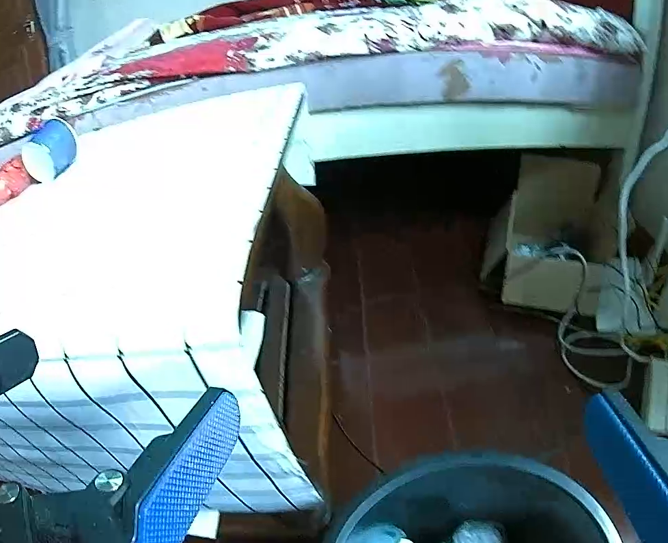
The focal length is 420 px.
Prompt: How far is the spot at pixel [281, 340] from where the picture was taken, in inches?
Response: 26.4 inches.

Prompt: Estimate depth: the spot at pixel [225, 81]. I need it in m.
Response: 0.672 meters.

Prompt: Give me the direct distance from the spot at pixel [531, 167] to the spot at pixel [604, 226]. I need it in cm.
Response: 21.2 centimeters.

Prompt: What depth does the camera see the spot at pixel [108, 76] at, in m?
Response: 0.699 meters.

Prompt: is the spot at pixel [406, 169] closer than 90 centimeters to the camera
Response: No.

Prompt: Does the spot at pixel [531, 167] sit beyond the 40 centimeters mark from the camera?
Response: Yes.

